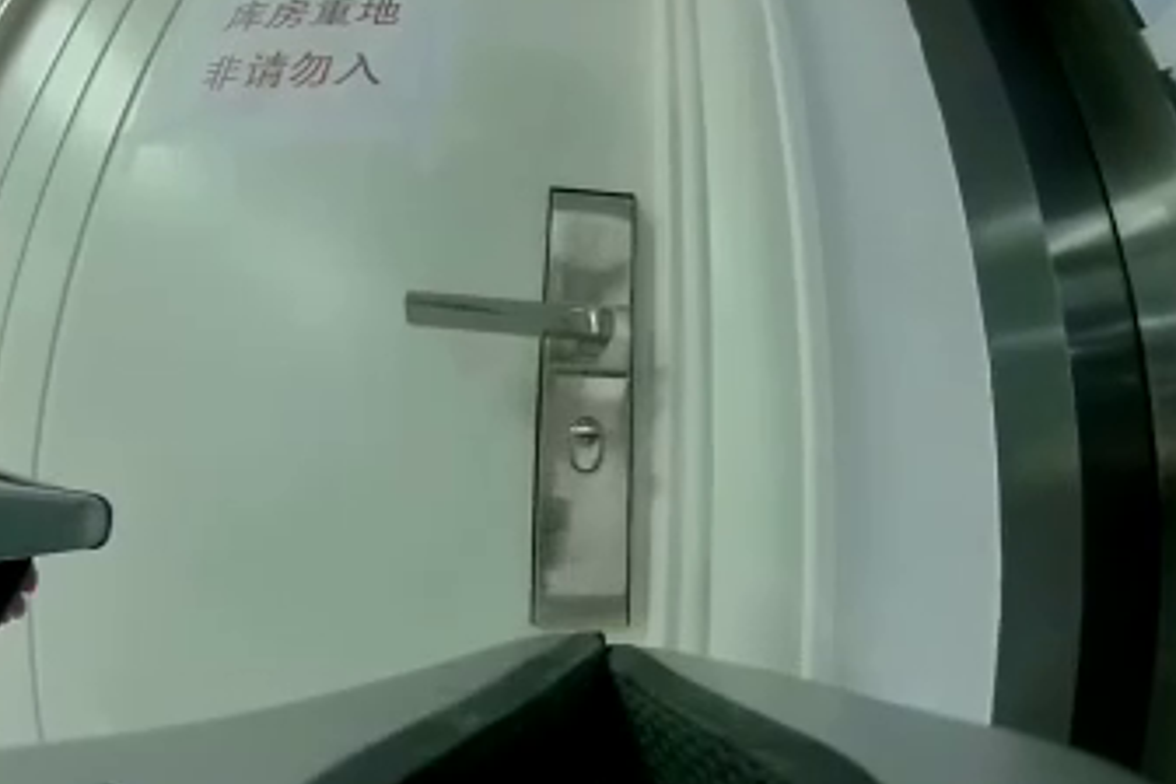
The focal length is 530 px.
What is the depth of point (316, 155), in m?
0.386
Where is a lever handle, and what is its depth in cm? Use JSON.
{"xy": [495, 316], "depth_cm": 31.9}
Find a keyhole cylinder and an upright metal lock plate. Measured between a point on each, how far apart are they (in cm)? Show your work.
Keyhole cylinder: at (582, 449), depth ≈ 36.9 cm
Upright metal lock plate: at (586, 547), depth ≈ 35.7 cm
Difference across the image ≈ 6.8 cm
Depth difference = 36.9 − 35.7 = 1.2 cm
Total distance = √(difference across the image² + depth difference²) = √(6.8² + 1.2²) = 6.9 cm
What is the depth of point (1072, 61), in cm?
40.6
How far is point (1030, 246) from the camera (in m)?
0.380
